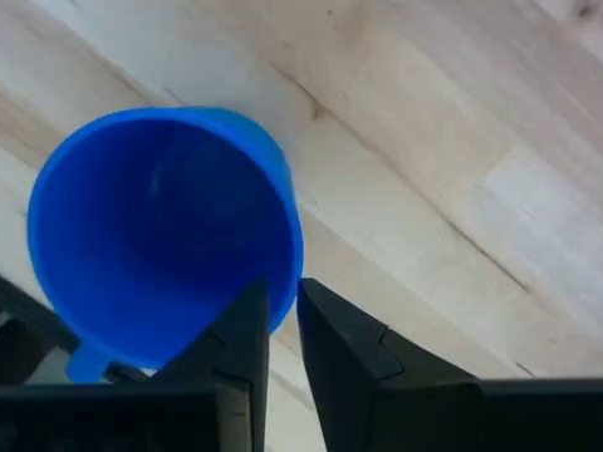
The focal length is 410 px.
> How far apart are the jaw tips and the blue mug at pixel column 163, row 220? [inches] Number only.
4.2
